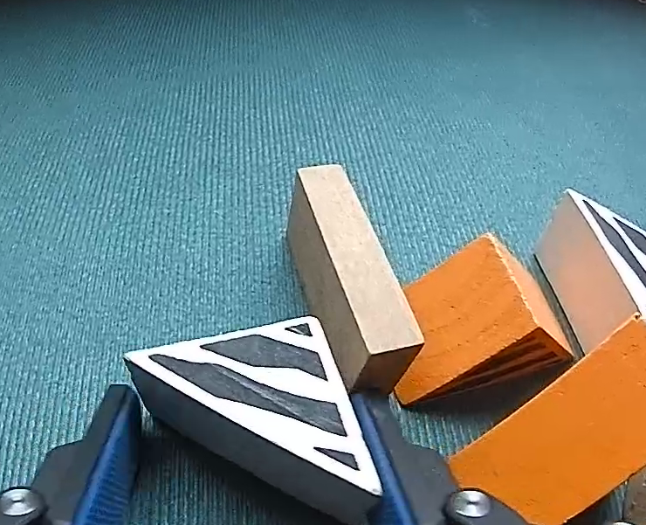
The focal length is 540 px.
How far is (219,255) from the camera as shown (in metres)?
0.16

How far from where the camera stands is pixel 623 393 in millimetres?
104

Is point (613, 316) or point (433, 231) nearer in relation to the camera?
point (613, 316)

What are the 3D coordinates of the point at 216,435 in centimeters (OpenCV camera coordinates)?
(-2.1, 3.6, 10.5)

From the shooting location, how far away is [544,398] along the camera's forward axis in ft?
0.38

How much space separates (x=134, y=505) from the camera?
110 mm

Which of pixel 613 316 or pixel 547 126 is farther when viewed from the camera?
pixel 547 126

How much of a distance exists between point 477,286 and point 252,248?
68 millimetres

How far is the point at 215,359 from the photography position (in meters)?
0.10

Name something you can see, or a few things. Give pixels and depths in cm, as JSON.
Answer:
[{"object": "plain tan block", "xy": [348, 279], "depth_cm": 12.3}, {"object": "black-and-white striped triangular block", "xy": [261, 411], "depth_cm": 9.8}]

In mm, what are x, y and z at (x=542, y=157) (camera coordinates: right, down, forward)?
(91, -42, 206)

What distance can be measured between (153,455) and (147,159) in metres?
0.11

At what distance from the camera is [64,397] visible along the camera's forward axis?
0.12m

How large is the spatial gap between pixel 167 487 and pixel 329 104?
158mm

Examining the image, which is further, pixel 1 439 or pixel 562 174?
pixel 562 174

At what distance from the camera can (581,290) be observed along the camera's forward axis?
147mm

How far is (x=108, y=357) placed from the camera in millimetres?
134

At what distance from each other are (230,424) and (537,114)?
0.648 ft
